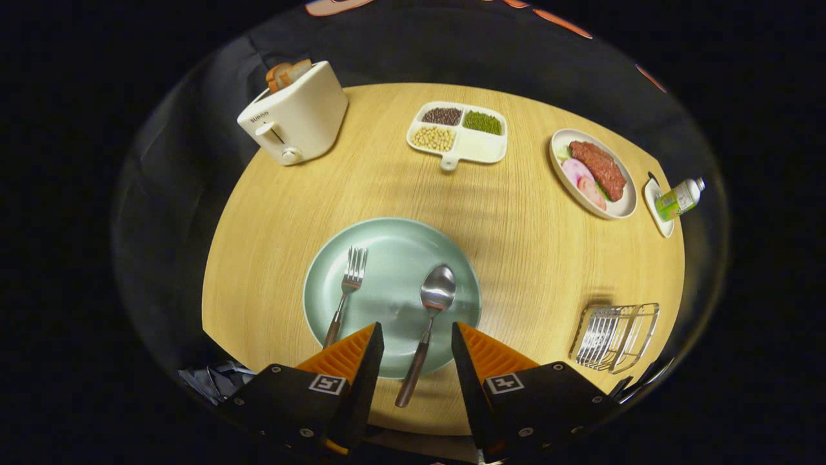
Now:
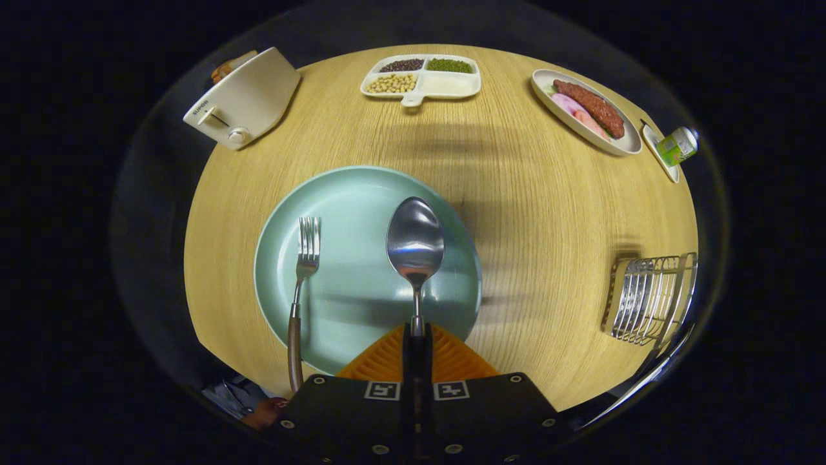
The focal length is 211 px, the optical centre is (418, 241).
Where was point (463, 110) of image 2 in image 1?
[487, 173]
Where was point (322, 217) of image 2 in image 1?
[369, 250]
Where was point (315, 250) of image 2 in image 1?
[359, 274]
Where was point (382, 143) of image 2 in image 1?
[421, 196]
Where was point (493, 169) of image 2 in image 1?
[502, 229]
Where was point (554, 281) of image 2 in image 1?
[533, 317]
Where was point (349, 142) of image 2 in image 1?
[394, 190]
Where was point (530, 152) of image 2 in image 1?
[533, 217]
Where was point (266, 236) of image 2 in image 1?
[319, 257]
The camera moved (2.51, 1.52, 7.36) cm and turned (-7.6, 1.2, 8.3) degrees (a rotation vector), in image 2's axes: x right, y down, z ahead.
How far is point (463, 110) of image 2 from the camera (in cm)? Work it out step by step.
Match in image 1: (487, 173)
Lens distortion: too large to triangulate
Depth by eye ≈ 21.3 cm
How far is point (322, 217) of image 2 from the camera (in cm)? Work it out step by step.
Match in image 1: (369, 250)
Lens distortion: too large to triangulate
Depth by eye ≈ 19.3 cm
